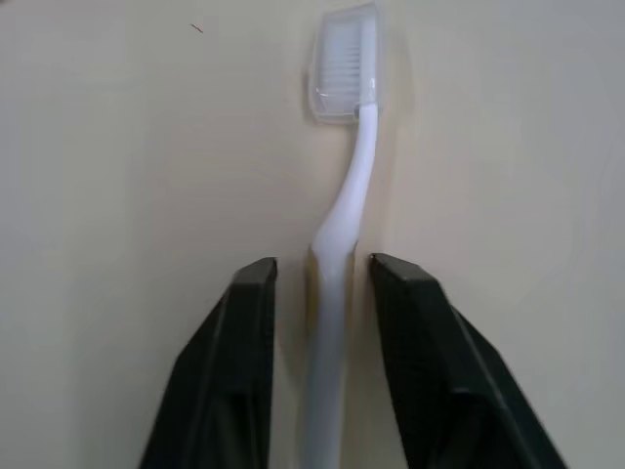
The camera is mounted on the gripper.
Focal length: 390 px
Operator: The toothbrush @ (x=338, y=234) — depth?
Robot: Maybe 3.6 inches.
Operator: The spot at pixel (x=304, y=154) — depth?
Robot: Maybe 4.6 inches.
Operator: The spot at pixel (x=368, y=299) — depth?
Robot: Maybe 3.7 inches.
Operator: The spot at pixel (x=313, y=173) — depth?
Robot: Maybe 4.5 inches.
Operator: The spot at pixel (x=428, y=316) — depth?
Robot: Maybe 2.6 inches.
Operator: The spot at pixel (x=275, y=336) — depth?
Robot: Maybe 4.1 inches.
